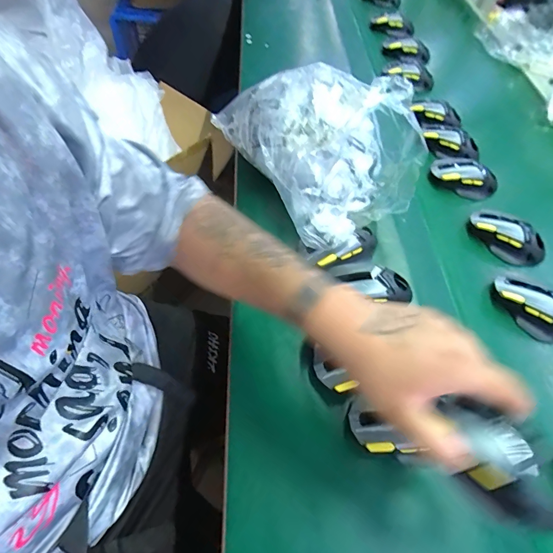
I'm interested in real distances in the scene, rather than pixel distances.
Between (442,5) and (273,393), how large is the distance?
1.385m

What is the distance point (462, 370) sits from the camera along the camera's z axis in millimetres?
256

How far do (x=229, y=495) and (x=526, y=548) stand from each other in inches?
11.07

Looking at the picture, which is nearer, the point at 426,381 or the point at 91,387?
the point at 426,381

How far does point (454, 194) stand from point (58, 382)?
622 millimetres

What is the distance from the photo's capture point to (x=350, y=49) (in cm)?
88.7

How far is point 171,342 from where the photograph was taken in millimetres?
535

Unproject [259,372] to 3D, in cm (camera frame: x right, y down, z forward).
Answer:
(-2.0, 11.5, 43.0)

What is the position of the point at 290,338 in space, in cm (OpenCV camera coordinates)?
(1.8, 7.6, 43.8)

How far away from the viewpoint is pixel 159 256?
386 mm

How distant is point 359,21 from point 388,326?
0.988 metres

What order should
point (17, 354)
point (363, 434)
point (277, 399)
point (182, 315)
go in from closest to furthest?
point (17, 354)
point (363, 434)
point (277, 399)
point (182, 315)

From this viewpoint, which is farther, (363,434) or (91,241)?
(363,434)

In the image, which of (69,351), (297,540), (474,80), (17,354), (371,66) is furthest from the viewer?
(474,80)

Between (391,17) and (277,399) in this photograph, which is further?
(391,17)

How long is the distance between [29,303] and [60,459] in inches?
5.25

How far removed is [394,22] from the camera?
88.7 cm

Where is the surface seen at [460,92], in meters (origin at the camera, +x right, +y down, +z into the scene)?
(0.583, -0.583, 1.142)

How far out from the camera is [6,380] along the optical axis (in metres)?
0.245

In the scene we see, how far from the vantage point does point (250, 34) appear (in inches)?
32.72

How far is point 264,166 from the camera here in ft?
1.726

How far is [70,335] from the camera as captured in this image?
0.306m

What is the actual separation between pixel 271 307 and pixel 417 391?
149mm
